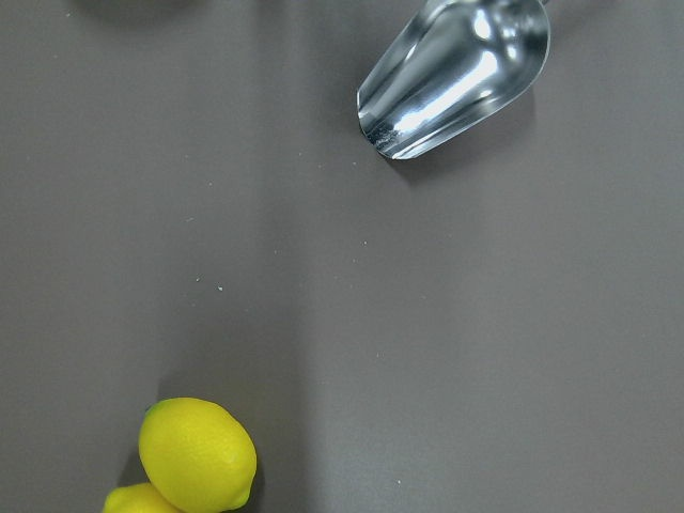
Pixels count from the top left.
(1) What's the distance from my viewpoint to the shiny metal scoop at (x=454, y=75), in millimetres? Reply in plain English.
Solution: From the viewpoint of this photo, the shiny metal scoop at (x=454, y=75) is 359 millimetres away.
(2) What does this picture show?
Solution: It shows a grey surface with a shiny metal scoop and two yellow lemons on it.
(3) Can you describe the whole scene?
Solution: A shiny metal scoop lies near the top right of a plain grey surface, partly cut off by the top edge. At the bottom left are two yellow lemons, one of them mostly out of view. The rest of the surface is mostly bare, with a few tiny pale specks and some soft shadows.
